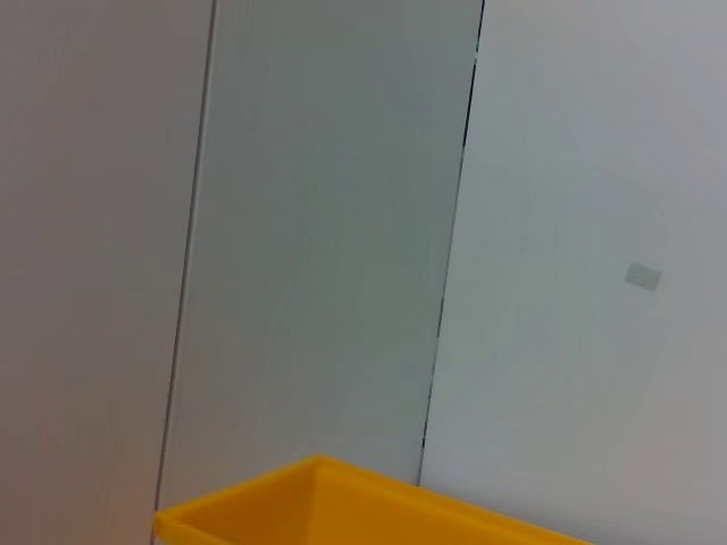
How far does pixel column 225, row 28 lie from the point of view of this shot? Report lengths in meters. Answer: 0.422 meters
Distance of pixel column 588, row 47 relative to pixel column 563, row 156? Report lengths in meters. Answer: 0.113 meters
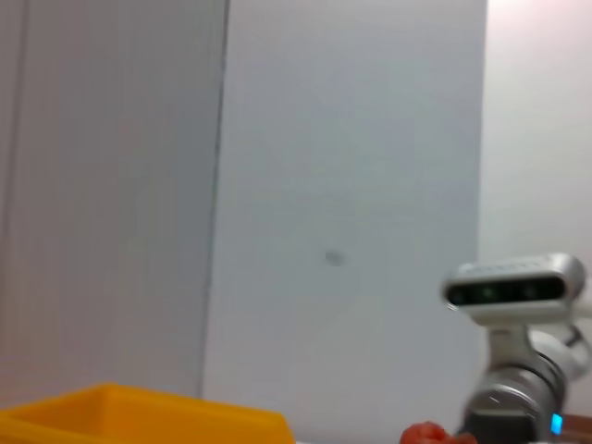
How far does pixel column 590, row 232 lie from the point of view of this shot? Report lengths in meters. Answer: 2.358 meters
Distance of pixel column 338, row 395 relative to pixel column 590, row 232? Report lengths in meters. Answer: 1.940 meters
